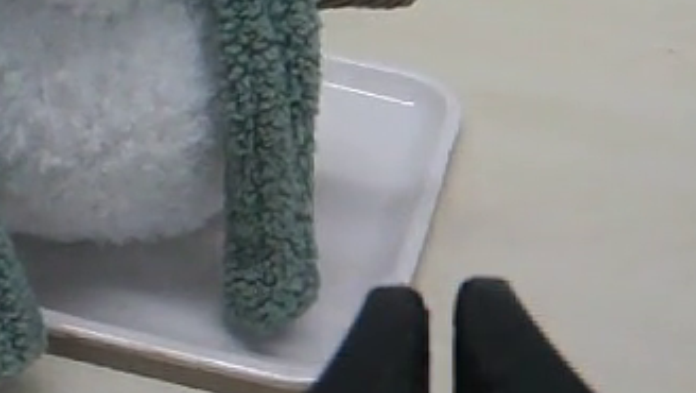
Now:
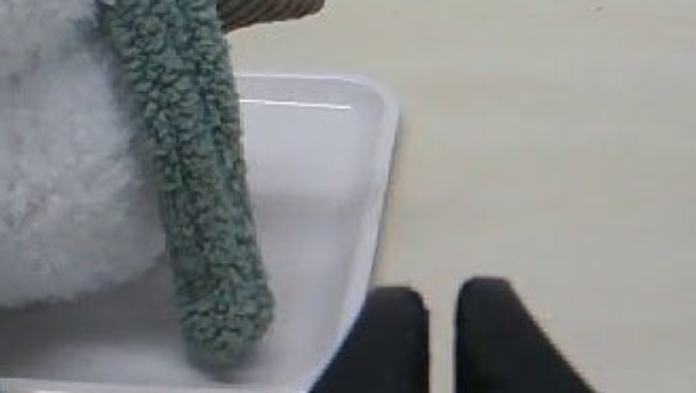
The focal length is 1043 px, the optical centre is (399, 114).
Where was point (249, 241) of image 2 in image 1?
[306, 219]
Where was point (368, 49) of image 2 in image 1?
[436, 51]
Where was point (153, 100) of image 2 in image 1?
[240, 65]
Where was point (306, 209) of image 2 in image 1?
[358, 197]
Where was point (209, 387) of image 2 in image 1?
[241, 354]
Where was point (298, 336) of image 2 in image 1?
[335, 321]
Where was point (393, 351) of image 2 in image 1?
on the gripper
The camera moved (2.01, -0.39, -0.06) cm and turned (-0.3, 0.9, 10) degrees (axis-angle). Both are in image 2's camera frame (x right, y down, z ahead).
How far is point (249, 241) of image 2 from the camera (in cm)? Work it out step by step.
In image 1: (306, 219)
Lens distortion: small
Without the rotation = (306, 219) rotated by (0.3, -0.9, -10) degrees = (309, 230)
Shift in x = 309 - 249 = 60 px
Pixels from centre = 309 - 399 = -90 px
Depth = (focal length · move right - pixels from centre · move ahead) / shift = (1043 · 2.01 - (-90) · (-0.06)) / 60 = (2096.43 - 5.4) / 60 = 2091.03 / 60 = 34.9 cm
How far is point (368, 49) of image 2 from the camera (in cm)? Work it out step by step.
In image 1: (436, 51)
Lens distortion: small
Without the rotation = (436, 51) rotated by (0.3, -0.9, -10) degrees = (408, 42)
Shift in x = 408 - 368 = 40 px
Pixels from centre = 408 - 399 = 9 px
Depth = (focal length · move right - pixels from centre · move ahead) / shift = (1043 · 2.01 - 9 · (-0.06)) / 40 = (2096.43 - (-0.54)) / 40 = 2096.97 / 40 = 52.4 cm
